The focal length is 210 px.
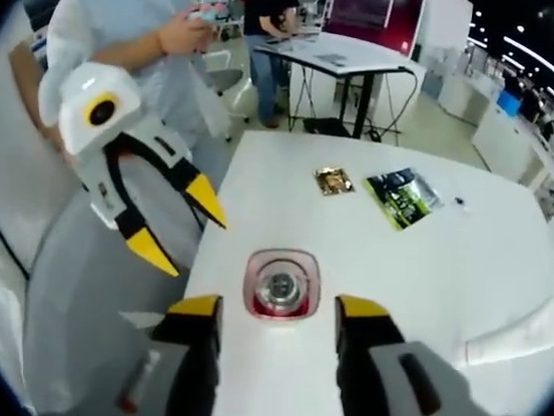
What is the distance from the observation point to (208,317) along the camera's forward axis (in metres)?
0.079

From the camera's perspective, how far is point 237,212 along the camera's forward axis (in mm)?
329

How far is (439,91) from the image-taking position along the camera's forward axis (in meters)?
2.515

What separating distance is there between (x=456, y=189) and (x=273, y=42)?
60.3 centimetres

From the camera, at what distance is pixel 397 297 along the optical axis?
23.8 cm

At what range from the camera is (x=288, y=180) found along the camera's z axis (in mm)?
368

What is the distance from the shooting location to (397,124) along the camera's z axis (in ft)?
5.800

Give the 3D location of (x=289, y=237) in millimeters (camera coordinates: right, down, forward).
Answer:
(17, 42, 301)

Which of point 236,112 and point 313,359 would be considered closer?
point 313,359

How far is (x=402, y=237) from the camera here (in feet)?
0.967

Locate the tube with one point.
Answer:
(516, 338)

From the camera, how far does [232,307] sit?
24.1cm

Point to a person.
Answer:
(133, 39)

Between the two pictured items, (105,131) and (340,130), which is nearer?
(105,131)

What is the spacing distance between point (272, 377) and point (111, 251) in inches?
9.65

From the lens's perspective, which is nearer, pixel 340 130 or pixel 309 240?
pixel 309 240

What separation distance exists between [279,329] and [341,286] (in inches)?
3.85

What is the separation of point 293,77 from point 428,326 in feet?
6.076

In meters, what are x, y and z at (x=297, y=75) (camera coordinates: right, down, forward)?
(0.170, -1.117, 1.520)
